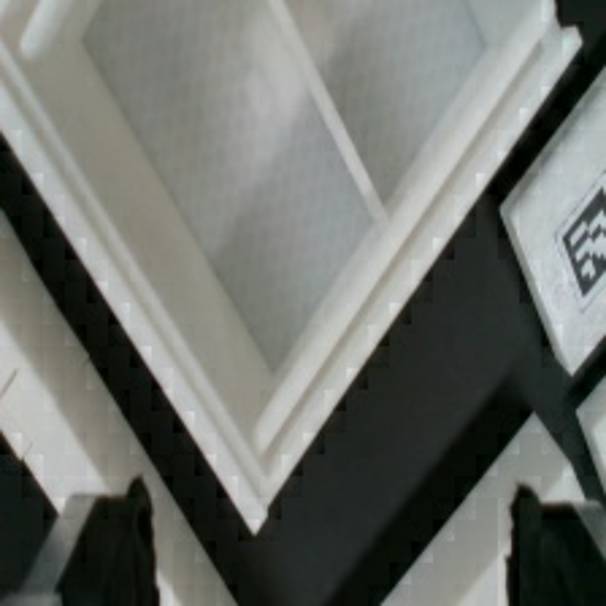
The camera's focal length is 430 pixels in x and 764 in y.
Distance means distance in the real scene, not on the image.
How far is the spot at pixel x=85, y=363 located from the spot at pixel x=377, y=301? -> Around 5 inches, point to point.
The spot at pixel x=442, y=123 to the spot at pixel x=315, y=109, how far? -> 2 inches
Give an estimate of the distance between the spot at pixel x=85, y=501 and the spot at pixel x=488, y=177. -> About 5 inches apart.
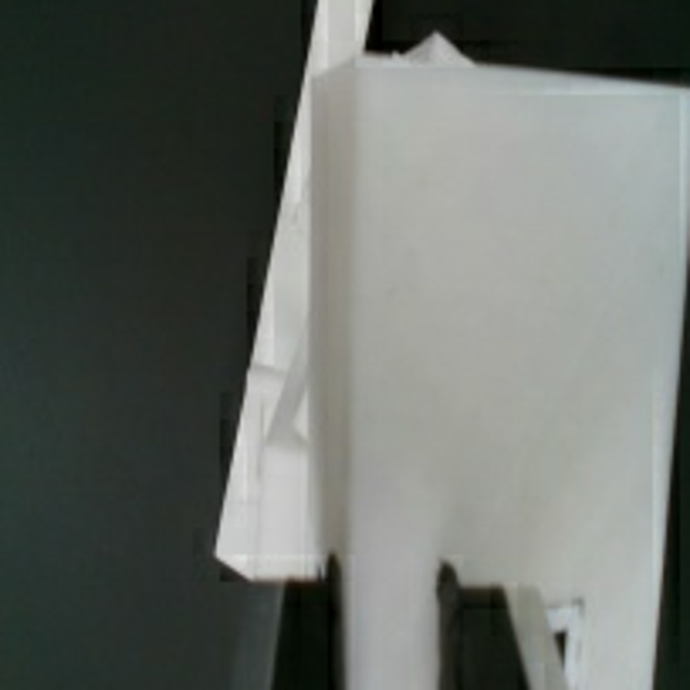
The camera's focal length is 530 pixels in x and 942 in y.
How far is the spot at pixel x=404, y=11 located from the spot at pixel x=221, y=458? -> Around 6 inches, point to point.
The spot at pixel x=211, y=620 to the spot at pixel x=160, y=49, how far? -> 6 inches
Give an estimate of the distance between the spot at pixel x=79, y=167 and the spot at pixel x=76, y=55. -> About 1 inch apart.
